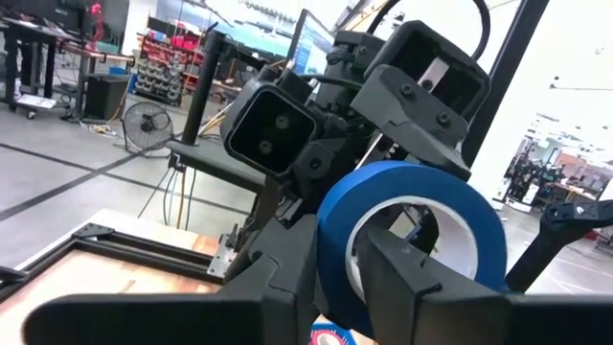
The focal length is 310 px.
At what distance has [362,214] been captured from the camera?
0.104 m

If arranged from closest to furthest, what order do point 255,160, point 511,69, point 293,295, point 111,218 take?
point 293,295 → point 255,160 → point 511,69 → point 111,218

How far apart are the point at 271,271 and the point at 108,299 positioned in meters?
0.035

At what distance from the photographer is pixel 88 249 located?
2.366ft

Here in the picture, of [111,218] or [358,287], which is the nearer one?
[358,287]

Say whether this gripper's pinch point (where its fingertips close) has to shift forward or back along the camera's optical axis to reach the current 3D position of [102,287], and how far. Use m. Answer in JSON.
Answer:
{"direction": "forward", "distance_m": 0.524}

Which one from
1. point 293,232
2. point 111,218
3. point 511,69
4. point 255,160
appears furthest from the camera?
point 111,218

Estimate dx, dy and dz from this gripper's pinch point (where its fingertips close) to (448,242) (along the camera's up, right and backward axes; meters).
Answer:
(-0.006, 0.041, -0.004)

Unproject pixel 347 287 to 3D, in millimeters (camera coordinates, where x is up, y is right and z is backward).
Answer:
(-37, 13, -104)

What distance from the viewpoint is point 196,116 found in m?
1.153

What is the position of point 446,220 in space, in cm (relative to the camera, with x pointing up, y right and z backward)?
(-1.6, 4.9, -11.0)

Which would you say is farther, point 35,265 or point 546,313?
point 35,265

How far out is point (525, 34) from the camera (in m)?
0.566

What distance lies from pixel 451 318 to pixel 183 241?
0.913 meters

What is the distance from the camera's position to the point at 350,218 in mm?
103

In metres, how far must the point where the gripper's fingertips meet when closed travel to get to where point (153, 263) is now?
0.757

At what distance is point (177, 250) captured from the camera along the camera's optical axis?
2.622 ft

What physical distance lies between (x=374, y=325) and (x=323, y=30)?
3.300 ft

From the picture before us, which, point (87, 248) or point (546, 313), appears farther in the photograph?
point (87, 248)

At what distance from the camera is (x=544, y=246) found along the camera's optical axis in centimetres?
65.0

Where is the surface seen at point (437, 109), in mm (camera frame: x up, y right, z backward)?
(32, 62, -151)

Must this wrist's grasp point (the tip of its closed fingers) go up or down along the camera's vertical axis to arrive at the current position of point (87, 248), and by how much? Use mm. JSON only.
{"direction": "down", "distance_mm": 153}

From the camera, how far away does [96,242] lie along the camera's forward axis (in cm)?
73.8

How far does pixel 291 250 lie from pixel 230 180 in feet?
3.499

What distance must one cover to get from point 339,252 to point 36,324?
0.079m

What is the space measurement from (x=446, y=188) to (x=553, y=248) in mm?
723

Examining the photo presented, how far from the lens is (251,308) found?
1.39 inches
